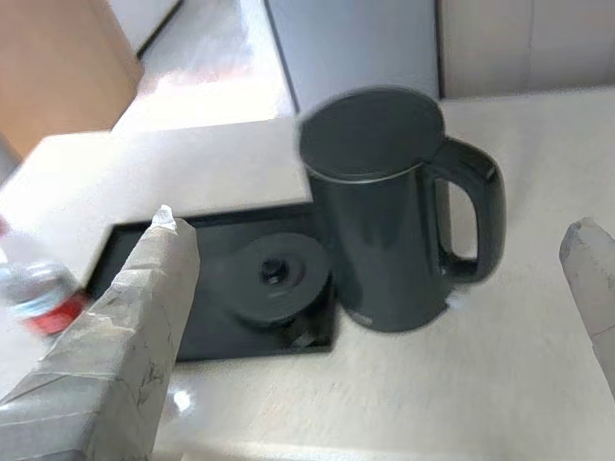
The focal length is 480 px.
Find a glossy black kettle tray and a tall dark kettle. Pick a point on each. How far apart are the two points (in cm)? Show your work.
Glossy black kettle tray: pixel (222, 337), depth ≈ 56.8 cm
Tall dark kettle: pixel (377, 147), depth ≈ 36.9 cm
Offset across the image ≈ 24.3 cm
Depth offset = 56.8 - 36.9 = 19.9 cm
Distance = √(offset across the image² + depth offset²) = √(24.3² + 19.9²) = 31.4 cm
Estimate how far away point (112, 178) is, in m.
0.85
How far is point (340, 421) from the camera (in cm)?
47.5
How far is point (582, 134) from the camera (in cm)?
68.8
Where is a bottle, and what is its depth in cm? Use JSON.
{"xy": [30, 278], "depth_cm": 47.9}
